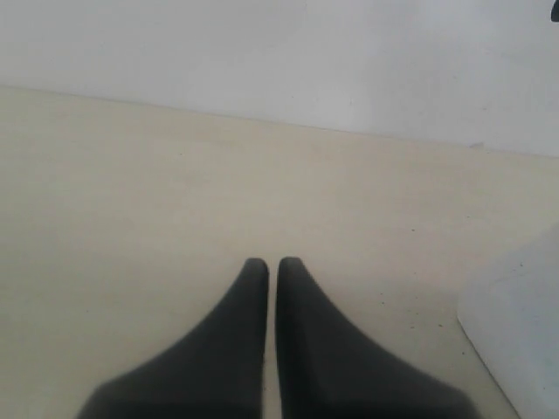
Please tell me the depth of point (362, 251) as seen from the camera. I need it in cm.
42.7 cm.

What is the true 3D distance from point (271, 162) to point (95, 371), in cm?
33.1 cm.

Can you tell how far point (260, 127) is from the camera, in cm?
64.5 cm.

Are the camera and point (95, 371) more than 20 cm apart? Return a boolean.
True

